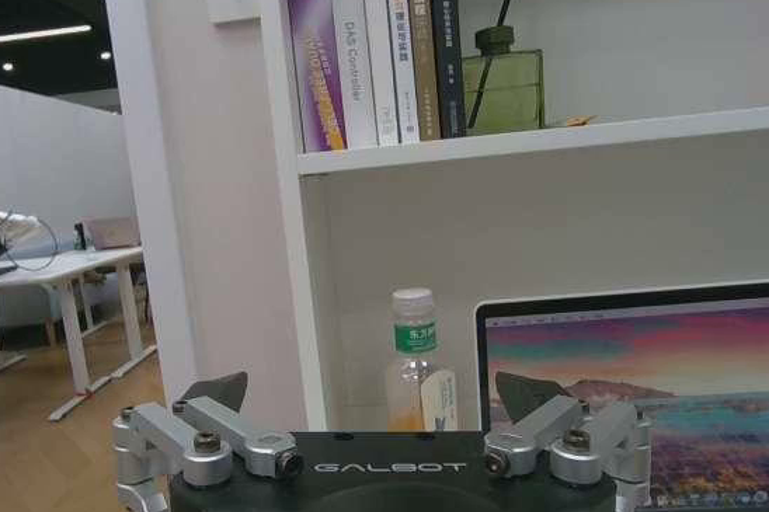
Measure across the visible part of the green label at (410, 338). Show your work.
Real size ≈ 4.0 cm
Edge pixels: (394, 339), (435, 337)
Size in the image = √((435 − 394)² + (339 − 337)²) = 41 px
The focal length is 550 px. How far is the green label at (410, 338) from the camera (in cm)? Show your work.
Depth = focal length × real size ÷ size in the image = 550 × 4.0 ÷ 41 = 53.7 cm
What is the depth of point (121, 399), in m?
2.98
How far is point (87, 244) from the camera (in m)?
4.48
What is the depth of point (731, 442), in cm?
43.1
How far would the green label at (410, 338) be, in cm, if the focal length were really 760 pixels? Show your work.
Depth = focal length × real size ÷ size in the image = 760 × 4.0 ÷ 41 = 74.1 cm
